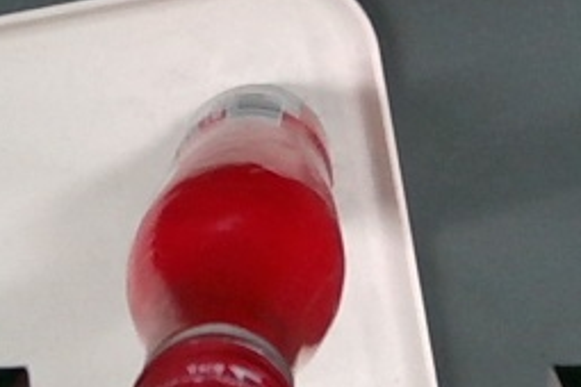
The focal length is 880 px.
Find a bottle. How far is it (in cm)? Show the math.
Location: (238, 262)
Edge pixels: (131, 308), (334, 315)
Apparent size = √((334 − 131)² + (315 − 308)²) = 203 px
Real size ≈ 4.5 cm
Depth = focal length × real size ÷ apparent size = 880 × 4.5 ÷ 203 = 19.5 cm
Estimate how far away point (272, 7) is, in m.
0.305
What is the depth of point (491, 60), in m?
0.316
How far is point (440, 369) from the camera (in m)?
0.334
